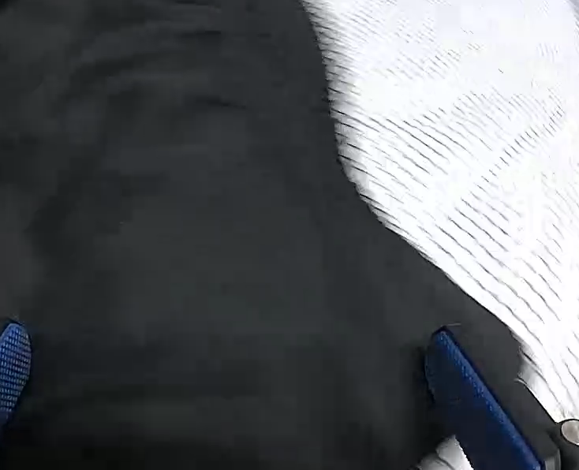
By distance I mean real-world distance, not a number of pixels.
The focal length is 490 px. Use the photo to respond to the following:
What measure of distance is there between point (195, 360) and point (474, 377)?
0.244 ft

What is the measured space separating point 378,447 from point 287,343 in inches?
1.62

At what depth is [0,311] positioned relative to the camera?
0.421 feet

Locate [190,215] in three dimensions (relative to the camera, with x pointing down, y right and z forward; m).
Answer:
(-0.006, -0.033, 0.159)

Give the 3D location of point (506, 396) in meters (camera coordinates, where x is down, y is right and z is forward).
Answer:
(0.035, 0.048, 0.094)

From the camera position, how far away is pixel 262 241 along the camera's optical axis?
15.9 cm

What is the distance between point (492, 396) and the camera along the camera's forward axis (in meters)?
0.095

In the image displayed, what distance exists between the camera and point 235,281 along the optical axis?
0.485 feet

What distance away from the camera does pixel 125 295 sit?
139mm

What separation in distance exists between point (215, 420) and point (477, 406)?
68 mm

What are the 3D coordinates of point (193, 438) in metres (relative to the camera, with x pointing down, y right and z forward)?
(0.055, -0.024, 0.122)

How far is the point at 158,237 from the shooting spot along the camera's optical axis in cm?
15.2

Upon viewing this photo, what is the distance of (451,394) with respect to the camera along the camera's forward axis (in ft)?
0.379

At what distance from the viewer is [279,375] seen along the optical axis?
135 millimetres

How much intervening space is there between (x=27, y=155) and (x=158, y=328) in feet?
0.282

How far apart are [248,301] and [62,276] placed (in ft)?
0.190

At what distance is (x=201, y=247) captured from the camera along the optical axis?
0.152 meters
